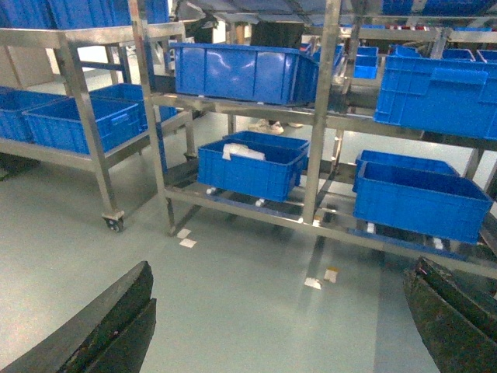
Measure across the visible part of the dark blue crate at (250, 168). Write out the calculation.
Physical size ≈ 45.2 cm
Opposite edges: (199, 160), (299, 177)
Size in pixels = √((299 - 199)² + (177 - 160)²) = 101 px
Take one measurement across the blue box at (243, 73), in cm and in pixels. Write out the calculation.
Physical size ≈ 17.3 cm
Opposite edges: (242, 99), (245, 46)
Size in pixels = √((245 - 242)² + (99 - 46)²) = 53 px
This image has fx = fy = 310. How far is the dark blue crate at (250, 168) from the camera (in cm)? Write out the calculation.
Distance from the camera = focal length × physical size / size in pixels = 310 × 45.2 / 101 = 138.7 cm
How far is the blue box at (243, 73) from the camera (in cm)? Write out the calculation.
Distance from the camera = focal length × physical size / size in pixels = 310 × 17.3 / 53 = 101.2 cm
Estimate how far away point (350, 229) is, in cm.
115.4
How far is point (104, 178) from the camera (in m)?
1.402
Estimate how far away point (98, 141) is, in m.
1.322
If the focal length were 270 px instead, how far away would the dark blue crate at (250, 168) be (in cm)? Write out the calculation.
Distance from the camera = focal length × physical size / size in pixels = 270 × 45.2 / 101 = 120.8 cm
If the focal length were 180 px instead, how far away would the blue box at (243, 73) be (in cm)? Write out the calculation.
Distance from the camera = focal length × physical size / size in pixels = 180 × 17.3 / 53 = 58.8 cm
